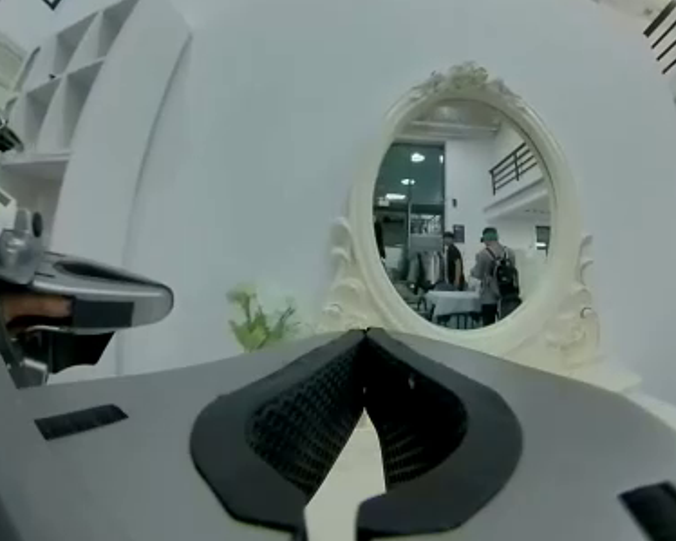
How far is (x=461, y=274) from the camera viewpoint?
0.588m

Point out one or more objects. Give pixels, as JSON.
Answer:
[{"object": "mirror", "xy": [465, 218]}]

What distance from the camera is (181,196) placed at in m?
0.721

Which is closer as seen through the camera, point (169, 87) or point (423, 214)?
point (423, 214)

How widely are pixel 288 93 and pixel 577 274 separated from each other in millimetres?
875

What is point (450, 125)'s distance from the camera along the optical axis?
57.8 centimetres

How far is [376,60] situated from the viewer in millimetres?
603

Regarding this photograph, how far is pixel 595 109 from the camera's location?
48.9 cm

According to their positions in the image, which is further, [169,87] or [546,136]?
[169,87]

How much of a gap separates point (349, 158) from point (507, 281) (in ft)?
1.560

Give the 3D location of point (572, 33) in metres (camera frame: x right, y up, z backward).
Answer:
(0.769, 0.715, -0.482)

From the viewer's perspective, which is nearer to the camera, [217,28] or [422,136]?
[422,136]

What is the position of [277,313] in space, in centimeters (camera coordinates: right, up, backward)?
(-11.7, -8.6, -54.4)

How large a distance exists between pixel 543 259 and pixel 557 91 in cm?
47.7

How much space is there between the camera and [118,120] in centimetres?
61.1

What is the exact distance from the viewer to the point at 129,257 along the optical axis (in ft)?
2.495

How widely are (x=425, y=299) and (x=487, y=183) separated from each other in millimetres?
314

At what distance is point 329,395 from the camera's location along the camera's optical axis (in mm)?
95
